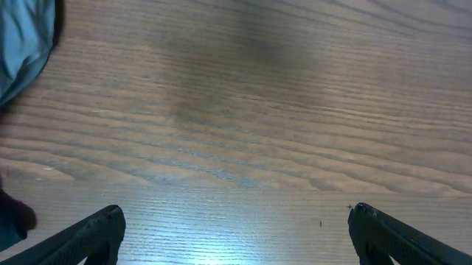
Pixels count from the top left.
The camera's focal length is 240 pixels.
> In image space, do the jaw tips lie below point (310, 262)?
No.
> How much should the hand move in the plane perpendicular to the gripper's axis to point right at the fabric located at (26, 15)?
17.8 centimetres left; 7.3 centimetres up.
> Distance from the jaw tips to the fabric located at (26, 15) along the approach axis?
15.3 centimetres.
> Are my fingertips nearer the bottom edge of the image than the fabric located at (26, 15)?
Yes.
